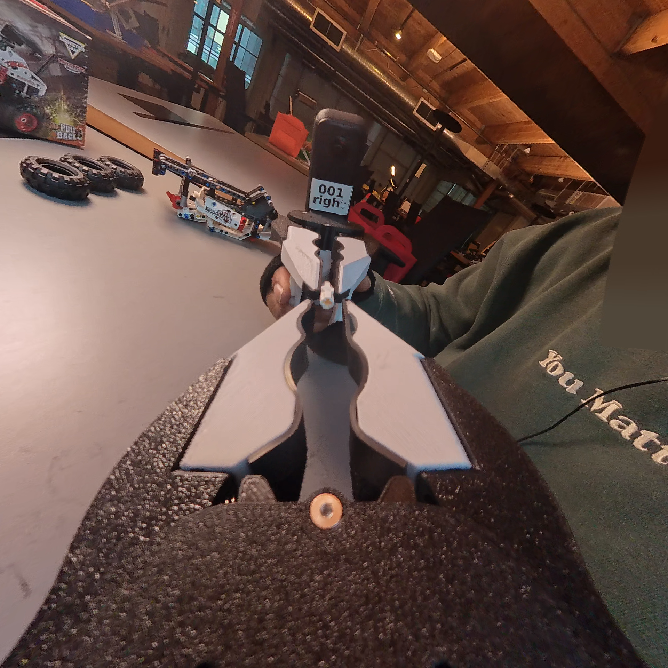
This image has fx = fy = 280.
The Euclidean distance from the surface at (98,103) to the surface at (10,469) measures 72.8 centimetres.
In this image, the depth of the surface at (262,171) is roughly 96.3 centimetres.
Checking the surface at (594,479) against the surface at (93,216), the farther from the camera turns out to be the surface at (93,216).
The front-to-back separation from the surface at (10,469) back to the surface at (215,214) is 29.8 centimetres.
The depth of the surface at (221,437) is 7.0 centimetres.
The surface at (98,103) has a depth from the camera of 54.9 centimetres.
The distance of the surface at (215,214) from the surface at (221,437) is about 44.8 centimetres.
